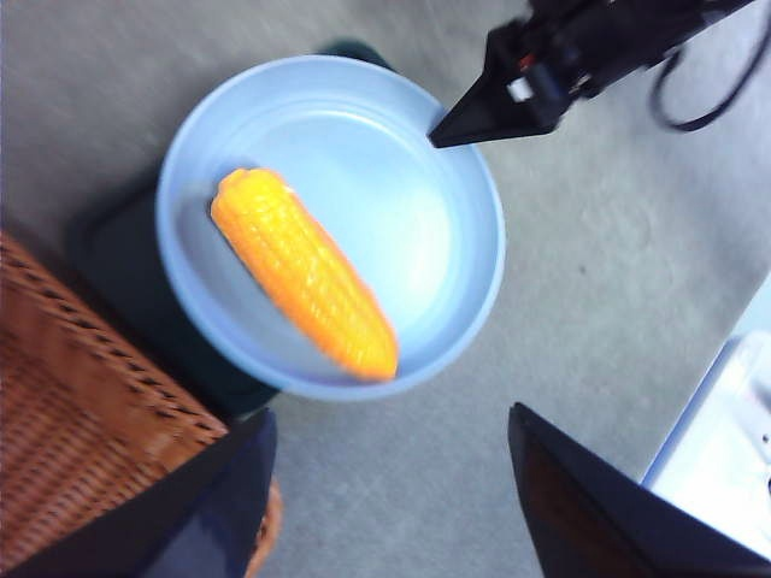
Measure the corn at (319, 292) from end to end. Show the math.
Real size ~ 15.2 cm
Opposite edges: (228, 176), (388, 379)
Apparent size = sqrt((388 - 228)**2 + (379 - 176)**2) = 258 px
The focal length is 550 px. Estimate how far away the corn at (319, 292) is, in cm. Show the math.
Depth = focal length * real size / apparent size = 550 * 15.2 / 258 = 32.4 cm
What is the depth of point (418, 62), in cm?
46.2
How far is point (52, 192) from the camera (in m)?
0.355
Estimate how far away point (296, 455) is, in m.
0.347
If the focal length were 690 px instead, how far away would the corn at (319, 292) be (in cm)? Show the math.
Depth = focal length * real size / apparent size = 690 * 15.2 / 258 = 40.7 cm
